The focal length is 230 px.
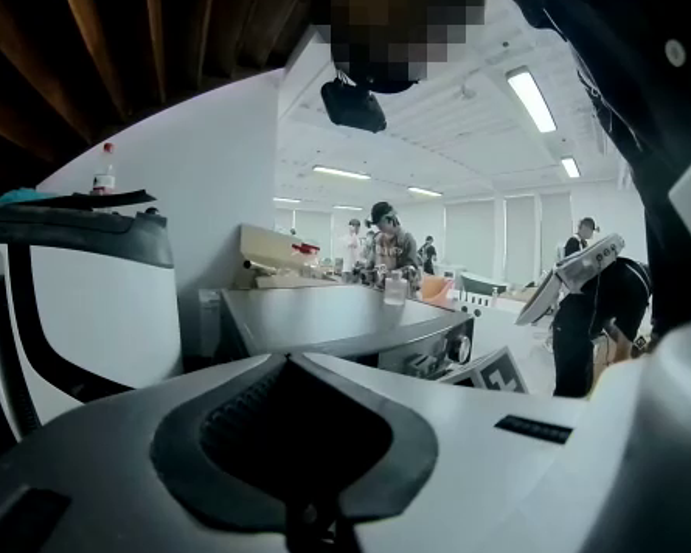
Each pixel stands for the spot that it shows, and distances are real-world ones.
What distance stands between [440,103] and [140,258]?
297.8 cm

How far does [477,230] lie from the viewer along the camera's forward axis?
17.365 ft

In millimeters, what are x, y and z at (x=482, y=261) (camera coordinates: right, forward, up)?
(3134, 5262, 261)

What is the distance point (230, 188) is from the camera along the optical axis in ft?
4.783

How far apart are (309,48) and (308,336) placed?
5.838 ft

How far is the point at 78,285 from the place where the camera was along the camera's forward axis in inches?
8.32

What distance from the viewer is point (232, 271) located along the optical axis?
1.581 meters

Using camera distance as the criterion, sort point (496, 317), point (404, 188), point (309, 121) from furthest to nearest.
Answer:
point (404, 188) > point (496, 317) > point (309, 121)

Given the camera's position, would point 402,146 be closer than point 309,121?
No

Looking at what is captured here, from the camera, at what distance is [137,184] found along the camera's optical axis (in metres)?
1.029

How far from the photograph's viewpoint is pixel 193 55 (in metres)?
0.747

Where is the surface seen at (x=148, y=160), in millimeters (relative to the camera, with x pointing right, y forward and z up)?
(-1243, 1036, 728)

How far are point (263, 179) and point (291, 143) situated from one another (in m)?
2.101

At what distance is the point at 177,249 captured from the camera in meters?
1.300

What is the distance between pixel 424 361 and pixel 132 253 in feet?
1.933

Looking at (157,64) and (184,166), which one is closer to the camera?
(157,64)

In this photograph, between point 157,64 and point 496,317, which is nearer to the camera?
point 157,64

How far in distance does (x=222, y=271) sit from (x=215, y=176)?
0.699m

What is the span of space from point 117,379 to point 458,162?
192.48 inches

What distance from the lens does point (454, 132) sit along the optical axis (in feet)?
9.226

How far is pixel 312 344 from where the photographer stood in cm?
39.9

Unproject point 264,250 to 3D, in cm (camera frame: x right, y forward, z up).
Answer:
(-57.4, 159.8, 17.7)

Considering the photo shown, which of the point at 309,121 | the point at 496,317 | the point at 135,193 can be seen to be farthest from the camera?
the point at 496,317
